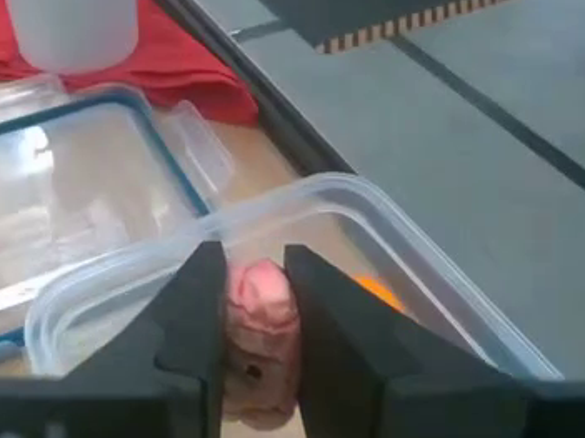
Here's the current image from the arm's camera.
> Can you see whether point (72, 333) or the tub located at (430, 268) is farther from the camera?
It's the tub located at (430, 268).
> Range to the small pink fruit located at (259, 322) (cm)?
Around 9.2cm.
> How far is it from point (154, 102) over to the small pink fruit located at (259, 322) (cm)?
Straight line: 31.5cm.
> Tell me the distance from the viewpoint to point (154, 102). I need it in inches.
14.8in or so.
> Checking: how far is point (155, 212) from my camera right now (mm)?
Approximately 320mm.
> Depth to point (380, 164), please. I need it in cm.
Depth: 161.3cm.
